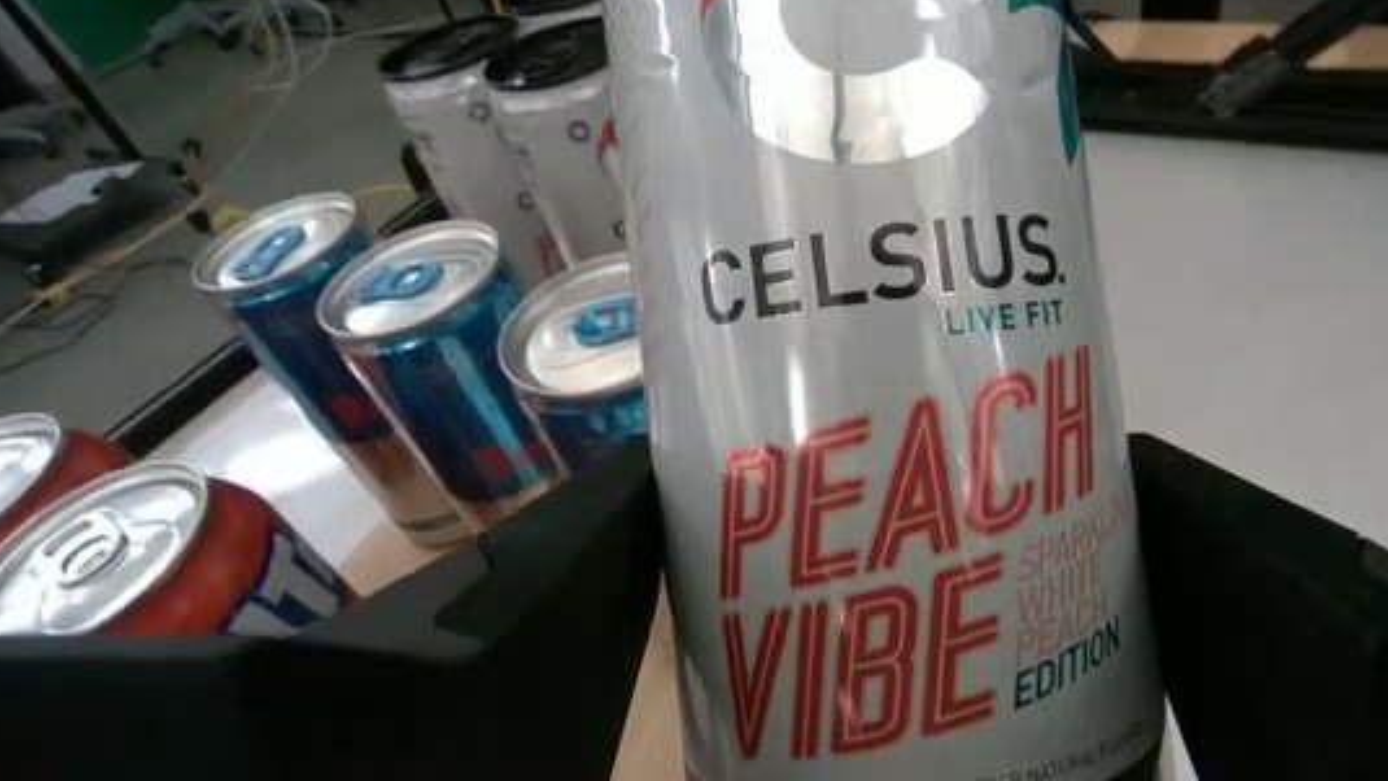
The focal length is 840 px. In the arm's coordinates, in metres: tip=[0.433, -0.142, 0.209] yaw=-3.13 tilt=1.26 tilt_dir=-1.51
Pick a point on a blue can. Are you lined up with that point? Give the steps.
Blue can: pixel (416, 310)
Going straight down, the gripper lands at: (874, 469)
Gap right in the image ≈ -0.119 m
Gap up in the image ≈ 0.104 m
Image right, in the arm's axes = (cos(yaw), sin(yaw)) = (cos(-3.13), sin(-3.13)) = (-1.000, -0.012)
Image up, in the arm's axes = (-sin(yaw), cos(yaw)) = (0.012, -1.000)
Move = gap right × image right + gap up × image up = -0.119 × (-1.000, -0.012) + 0.104 × (0.012, -1.000) = (0.120, -0.103) m
Target = tip + move = (0.433, -0.142) + (0.120, -0.103) = (0.553, -0.245) m
Length of the move = √(0.120² + (-0.103)²) = 0.158 m
Lined up (within 0.02 m)? 0.158 ≥ 0.02, so no
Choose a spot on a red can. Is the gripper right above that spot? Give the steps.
Red can: pixel (162, 556)
Going straight down, the gripper lands at: (874, 469)
Gap right in the image ≈ -0.164 m
Gap up in the image ≈ 0.040 m, ignoring height (the point only appears below the landing spot because of the viewpoint)
Image right, in the arm's axes = (cos(yaw), sin(yaw)) = (cos(-3.13), sin(-3.13)) = (-1.000, -0.012)
Image up, in the arm's axes = (-sin(yaw), cos(yaw)) = (0.012, -1.000)
Move = gap right × image right + gap up × image up = -0.164 × (-1.000, -0.012) + 0.040 × (0.012, -1.000) = (0.164, -0.038) m
Target = tip + move = (0.433, -0.142) + (0.164, -0.038) = (0.597, -0.180) m
Length of the move = √(0.164² + (-0.038)²) = 0.168 m
Lined up (within 0.02 m)? 0.168 ≥ 0.02, so no
